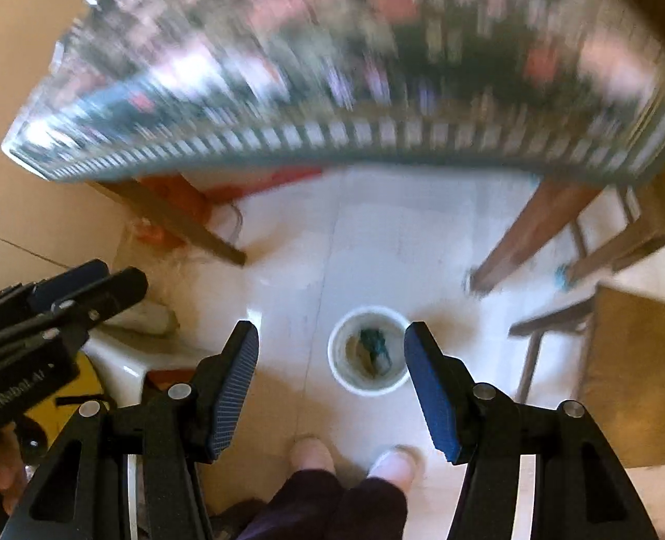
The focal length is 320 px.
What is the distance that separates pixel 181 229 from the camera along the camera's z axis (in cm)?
66.2

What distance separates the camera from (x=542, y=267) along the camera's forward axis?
74.5 centimetres

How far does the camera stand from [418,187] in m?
0.89

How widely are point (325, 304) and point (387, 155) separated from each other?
66.8 centimetres

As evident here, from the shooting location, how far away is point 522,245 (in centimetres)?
41.2

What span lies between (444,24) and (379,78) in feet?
0.15

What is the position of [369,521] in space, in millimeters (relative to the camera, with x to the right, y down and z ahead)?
(75, 504, 487)

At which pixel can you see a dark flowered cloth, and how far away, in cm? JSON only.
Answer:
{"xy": [364, 64], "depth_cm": 13.8}

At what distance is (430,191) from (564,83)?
790 mm

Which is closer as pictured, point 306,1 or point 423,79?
point 306,1

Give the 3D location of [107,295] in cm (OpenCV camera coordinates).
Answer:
(-10.3, 1.3, 12.0)

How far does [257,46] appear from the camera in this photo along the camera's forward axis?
0.14m

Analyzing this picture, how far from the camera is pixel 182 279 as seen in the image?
3.212 ft

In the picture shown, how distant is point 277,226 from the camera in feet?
3.12

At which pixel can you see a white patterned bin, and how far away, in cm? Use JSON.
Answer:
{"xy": [370, 356], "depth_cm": 74.4}

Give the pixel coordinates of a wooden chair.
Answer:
[644,369]

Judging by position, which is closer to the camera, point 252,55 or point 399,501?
point 252,55

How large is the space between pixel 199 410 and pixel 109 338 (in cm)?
70.5

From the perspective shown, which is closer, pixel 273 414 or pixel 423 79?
pixel 423 79

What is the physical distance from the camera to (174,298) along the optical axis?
96.8 cm
